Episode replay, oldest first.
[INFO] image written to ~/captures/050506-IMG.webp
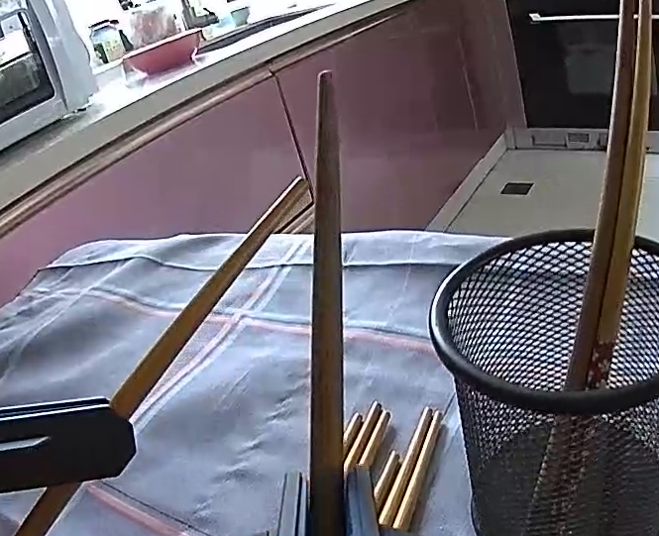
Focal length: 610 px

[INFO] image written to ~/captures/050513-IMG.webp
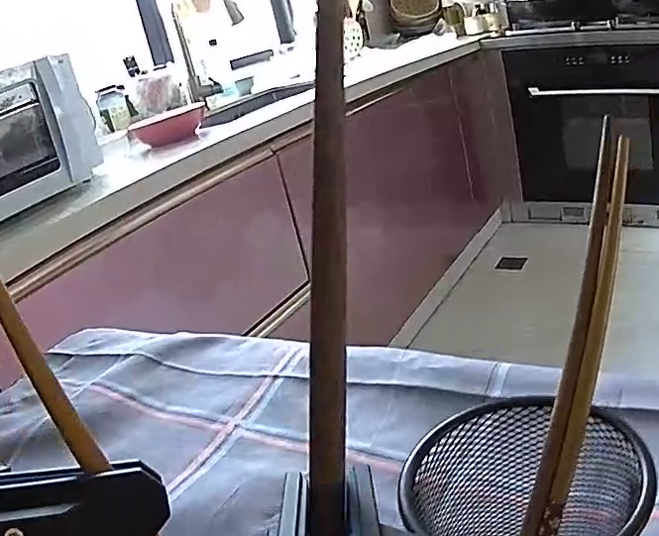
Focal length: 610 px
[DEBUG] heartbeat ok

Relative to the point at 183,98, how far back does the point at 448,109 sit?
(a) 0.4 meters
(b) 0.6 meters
a
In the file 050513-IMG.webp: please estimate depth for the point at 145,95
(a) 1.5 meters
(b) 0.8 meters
a
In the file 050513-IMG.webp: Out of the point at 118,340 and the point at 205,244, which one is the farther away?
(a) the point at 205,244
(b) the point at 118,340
a
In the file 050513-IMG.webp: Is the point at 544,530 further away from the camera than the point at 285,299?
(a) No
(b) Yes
a
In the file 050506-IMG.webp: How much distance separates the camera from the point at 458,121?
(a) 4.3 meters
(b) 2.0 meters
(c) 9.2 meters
b
